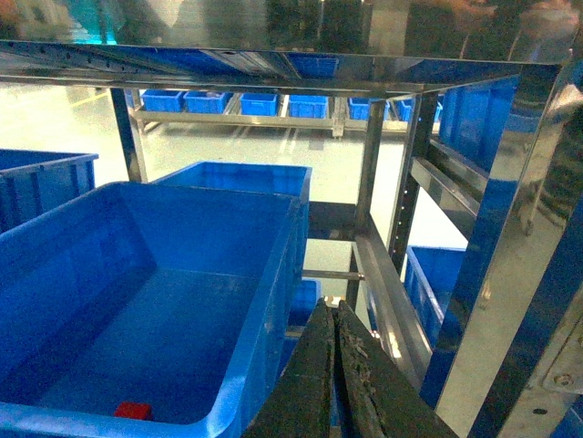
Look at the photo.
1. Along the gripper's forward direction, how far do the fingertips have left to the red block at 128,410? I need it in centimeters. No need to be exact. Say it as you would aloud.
Fourteen centimetres.
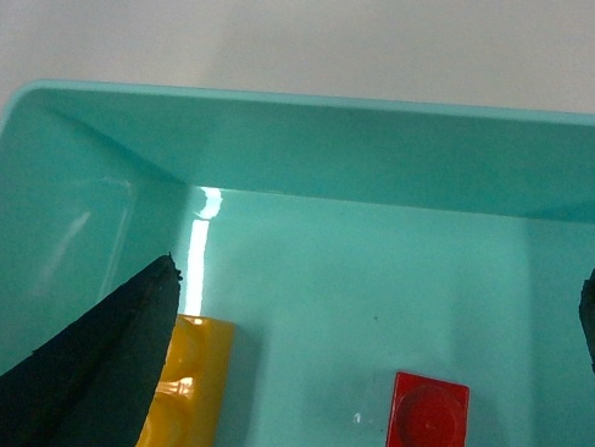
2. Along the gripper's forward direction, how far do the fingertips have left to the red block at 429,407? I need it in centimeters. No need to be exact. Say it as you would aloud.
Three centimetres.
